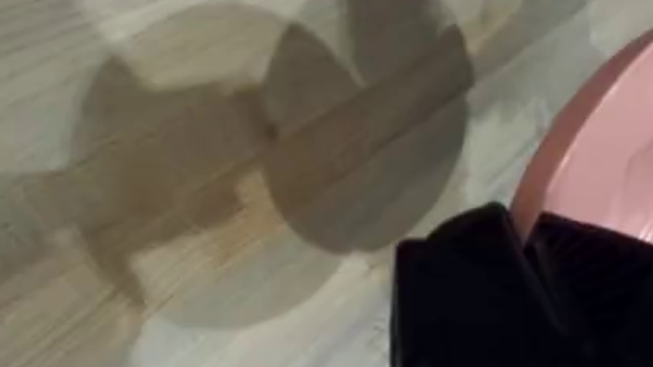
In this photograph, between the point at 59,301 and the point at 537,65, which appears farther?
the point at 537,65

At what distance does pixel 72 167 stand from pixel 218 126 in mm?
71

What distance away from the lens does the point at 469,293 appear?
14.5cm

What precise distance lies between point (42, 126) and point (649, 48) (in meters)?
0.236

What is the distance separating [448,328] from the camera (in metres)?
0.136

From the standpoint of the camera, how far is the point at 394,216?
40.7 cm

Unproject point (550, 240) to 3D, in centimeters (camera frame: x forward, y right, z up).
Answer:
(16.8, 6.7, -1.7)

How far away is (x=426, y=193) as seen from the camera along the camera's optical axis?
424 millimetres

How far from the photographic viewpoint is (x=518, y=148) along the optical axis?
494 millimetres

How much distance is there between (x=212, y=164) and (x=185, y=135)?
22mm

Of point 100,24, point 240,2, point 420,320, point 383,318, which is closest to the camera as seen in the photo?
point 420,320

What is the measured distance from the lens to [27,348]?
27.0cm

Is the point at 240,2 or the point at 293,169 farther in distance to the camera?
the point at 293,169

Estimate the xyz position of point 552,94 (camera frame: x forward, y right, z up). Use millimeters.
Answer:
(511, 207, 81)

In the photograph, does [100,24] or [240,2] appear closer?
[100,24]

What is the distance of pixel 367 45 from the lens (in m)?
0.356

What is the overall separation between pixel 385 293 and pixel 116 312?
0.631ft

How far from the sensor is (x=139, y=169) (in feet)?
0.928

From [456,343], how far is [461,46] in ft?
1.052

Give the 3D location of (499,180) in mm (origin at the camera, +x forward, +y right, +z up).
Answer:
(484, 148, 3)

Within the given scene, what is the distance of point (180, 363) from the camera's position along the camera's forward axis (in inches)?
12.66

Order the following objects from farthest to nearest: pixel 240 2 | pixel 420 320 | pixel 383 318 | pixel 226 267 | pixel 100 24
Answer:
pixel 383 318 > pixel 226 267 > pixel 240 2 > pixel 100 24 > pixel 420 320

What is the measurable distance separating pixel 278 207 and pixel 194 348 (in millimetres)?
89
